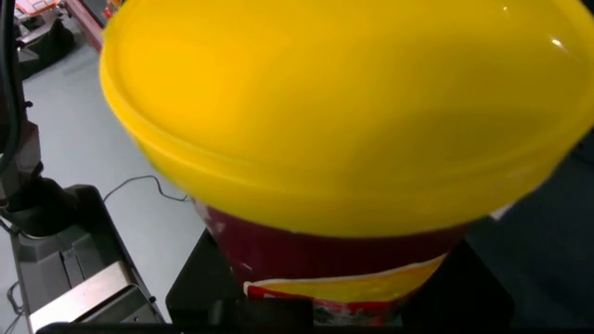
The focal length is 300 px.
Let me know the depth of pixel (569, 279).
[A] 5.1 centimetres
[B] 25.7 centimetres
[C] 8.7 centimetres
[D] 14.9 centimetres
[B]
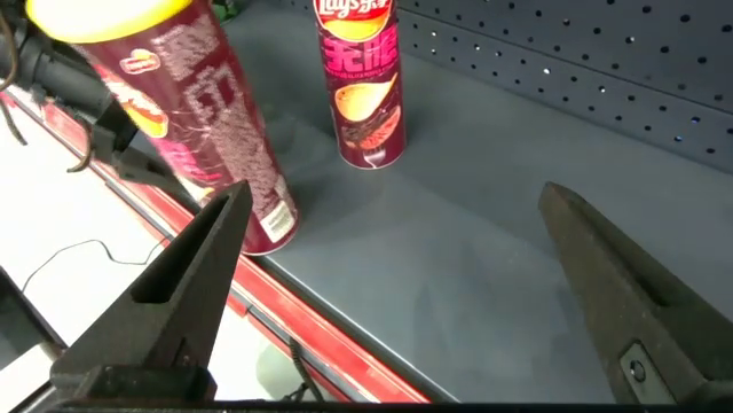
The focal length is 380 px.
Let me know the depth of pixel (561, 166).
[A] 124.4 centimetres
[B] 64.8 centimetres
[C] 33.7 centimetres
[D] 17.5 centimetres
[C]
